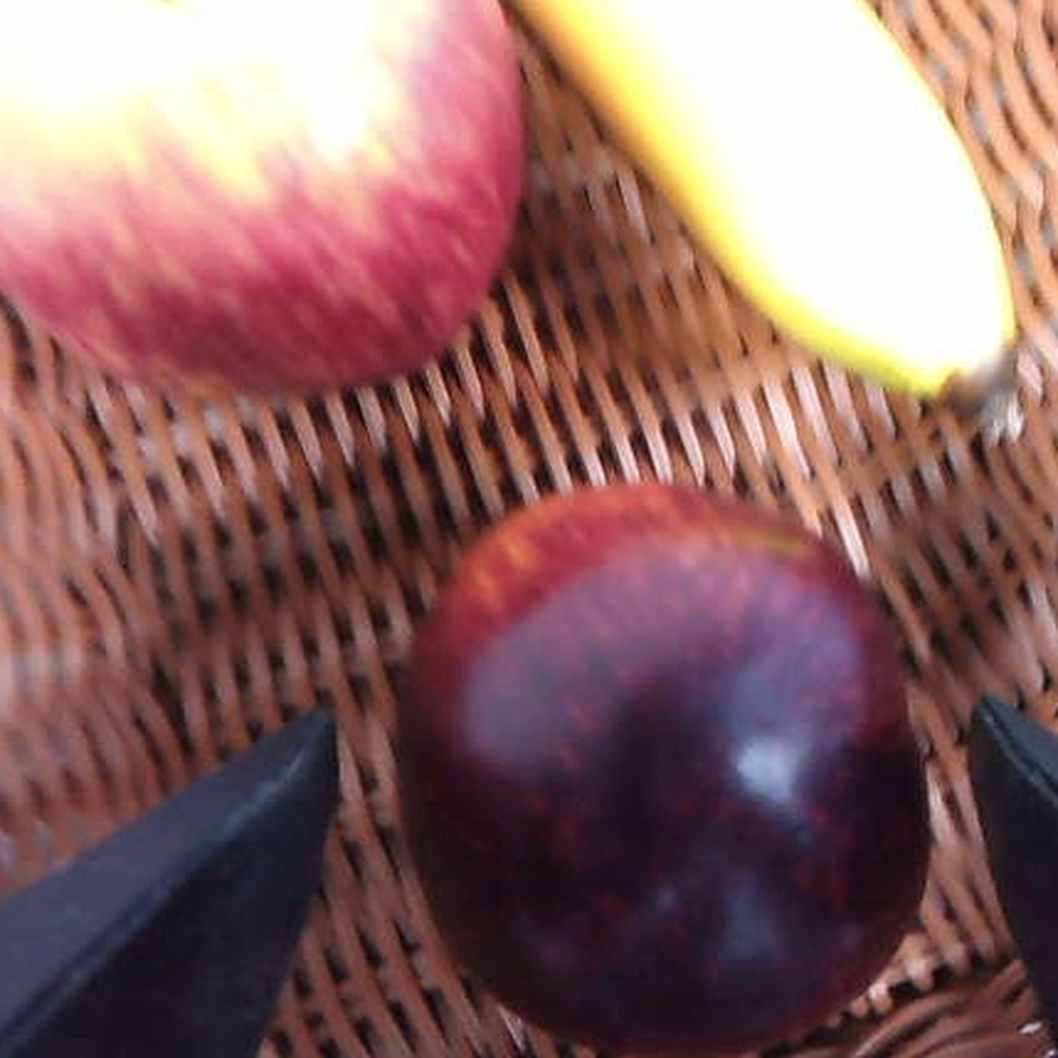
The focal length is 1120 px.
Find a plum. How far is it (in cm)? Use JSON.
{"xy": [664, 765], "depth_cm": 10.6}
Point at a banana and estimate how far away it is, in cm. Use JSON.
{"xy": [763, 122], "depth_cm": 14.3}
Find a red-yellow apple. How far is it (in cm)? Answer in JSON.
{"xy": [208, 109], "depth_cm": 11.4}
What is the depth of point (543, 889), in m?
0.11
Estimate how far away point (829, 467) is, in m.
0.17
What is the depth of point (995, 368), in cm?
14.3
